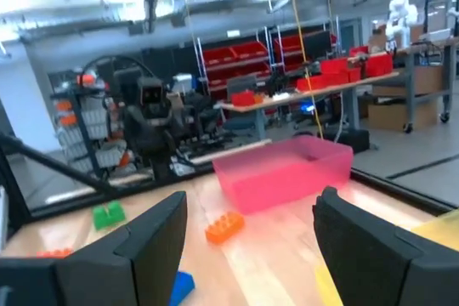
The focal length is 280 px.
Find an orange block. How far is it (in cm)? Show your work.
Pixel: (229, 224)
Edges: (207, 240), (240, 216)
Size in pixels = sqrt((240 - 207)**2 + (240 - 216)**2) = 41 px
True size ~ 6.7 cm
Depth = focal length * true size / size in pixels = 280 * 6.7 / 41 = 45.8 cm
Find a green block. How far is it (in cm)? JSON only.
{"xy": [110, 216], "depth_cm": 56.0}
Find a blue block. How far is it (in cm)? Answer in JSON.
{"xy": [184, 285], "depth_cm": 33.4}
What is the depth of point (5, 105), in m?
4.083
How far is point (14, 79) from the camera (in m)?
4.065
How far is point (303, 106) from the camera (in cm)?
387.6
